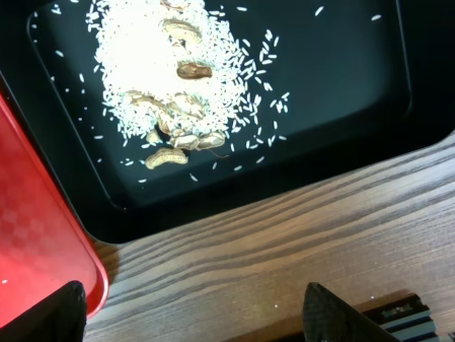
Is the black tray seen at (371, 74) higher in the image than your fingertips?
Yes.
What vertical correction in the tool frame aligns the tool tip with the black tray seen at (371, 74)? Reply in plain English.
Go 4.1 cm up.
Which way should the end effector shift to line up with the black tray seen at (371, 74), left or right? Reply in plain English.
From what I can see, right.
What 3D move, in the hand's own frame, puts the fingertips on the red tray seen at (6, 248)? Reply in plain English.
You'd move 17.2 cm left, 11.2 cm down and 17.1 cm forward.
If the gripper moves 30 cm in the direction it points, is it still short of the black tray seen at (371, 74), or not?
no
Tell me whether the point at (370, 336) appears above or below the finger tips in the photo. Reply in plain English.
The point at (370, 336) appears below the finger tips in the photo.
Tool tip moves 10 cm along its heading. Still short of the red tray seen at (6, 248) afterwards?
yes
